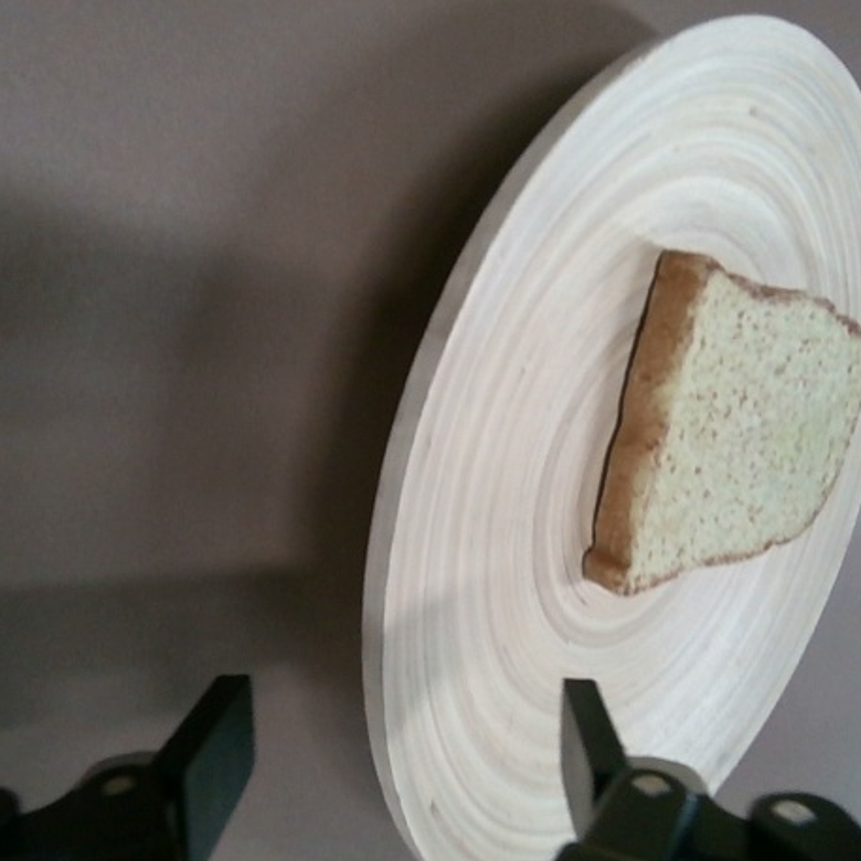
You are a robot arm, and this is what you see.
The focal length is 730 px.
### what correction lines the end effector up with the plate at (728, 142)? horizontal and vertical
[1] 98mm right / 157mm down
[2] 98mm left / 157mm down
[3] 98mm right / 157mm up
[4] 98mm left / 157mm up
3

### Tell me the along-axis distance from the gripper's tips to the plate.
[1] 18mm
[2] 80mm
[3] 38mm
2

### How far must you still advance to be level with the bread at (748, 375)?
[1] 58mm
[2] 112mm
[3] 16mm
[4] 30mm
2

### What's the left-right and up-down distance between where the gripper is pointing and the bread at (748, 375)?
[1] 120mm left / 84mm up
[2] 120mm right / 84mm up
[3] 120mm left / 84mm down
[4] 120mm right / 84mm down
2

